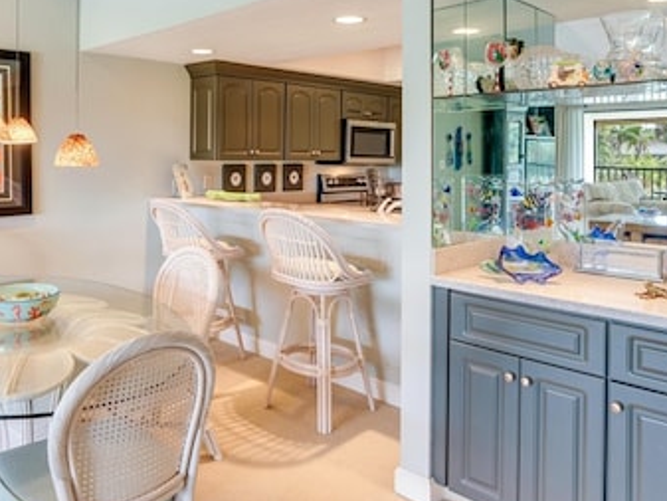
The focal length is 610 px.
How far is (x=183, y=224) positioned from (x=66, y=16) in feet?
5.29

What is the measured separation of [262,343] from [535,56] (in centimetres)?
254

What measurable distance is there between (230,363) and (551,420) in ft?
7.36

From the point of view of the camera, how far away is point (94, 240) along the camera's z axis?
4.06m

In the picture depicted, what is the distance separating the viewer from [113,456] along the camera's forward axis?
150cm

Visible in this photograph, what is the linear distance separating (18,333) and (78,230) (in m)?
1.97

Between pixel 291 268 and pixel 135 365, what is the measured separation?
179 centimetres

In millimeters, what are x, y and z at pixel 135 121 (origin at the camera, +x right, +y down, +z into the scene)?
(-1454, -940, 4204)

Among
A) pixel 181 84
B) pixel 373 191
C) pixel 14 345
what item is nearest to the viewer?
pixel 14 345

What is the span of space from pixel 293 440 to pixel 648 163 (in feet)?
6.49

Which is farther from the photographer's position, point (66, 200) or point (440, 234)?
point (66, 200)

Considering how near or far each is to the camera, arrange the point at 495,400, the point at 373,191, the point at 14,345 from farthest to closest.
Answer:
1. the point at 373,191
2. the point at 495,400
3. the point at 14,345

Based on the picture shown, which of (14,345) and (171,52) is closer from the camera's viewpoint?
(14,345)

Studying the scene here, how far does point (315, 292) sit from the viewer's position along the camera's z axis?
3.12 metres

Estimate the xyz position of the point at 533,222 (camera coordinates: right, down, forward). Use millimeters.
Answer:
(889, -141, 2963)

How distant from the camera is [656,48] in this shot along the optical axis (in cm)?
224

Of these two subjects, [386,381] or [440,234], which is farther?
[386,381]

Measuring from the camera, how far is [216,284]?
2.46 meters

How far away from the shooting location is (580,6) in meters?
2.63

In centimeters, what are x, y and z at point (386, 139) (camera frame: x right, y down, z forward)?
(52, -115, 630)

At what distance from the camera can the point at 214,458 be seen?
9.27ft

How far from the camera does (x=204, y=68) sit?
4421 millimetres

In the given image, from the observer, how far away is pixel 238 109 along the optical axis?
182 inches
